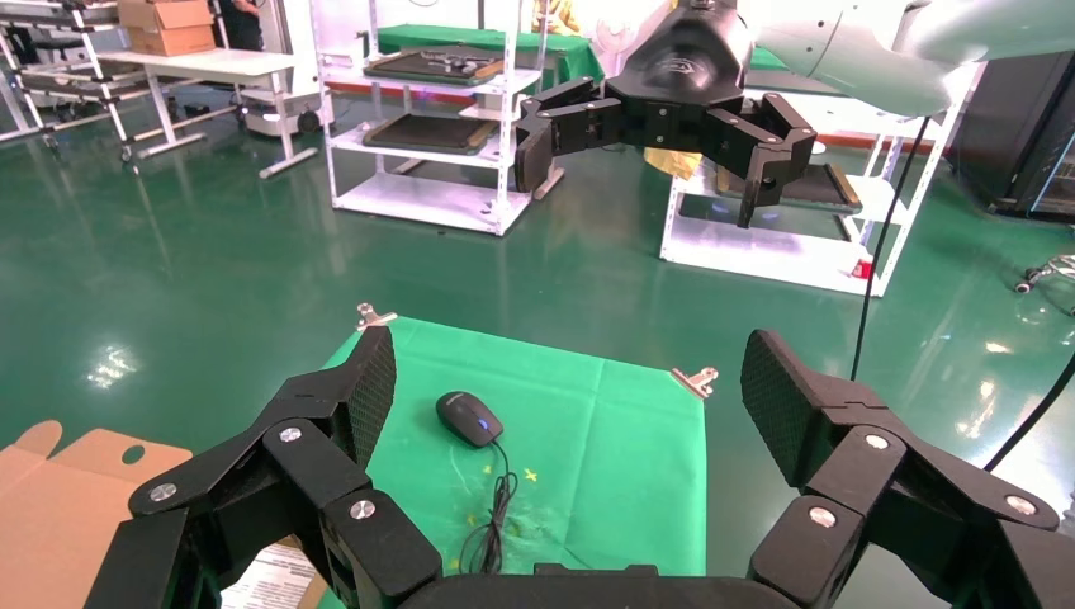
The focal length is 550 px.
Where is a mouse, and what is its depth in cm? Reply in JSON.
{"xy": [464, 412], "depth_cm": 72.6}
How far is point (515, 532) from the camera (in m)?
0.62
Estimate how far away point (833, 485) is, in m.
0.09
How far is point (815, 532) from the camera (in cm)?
8.2
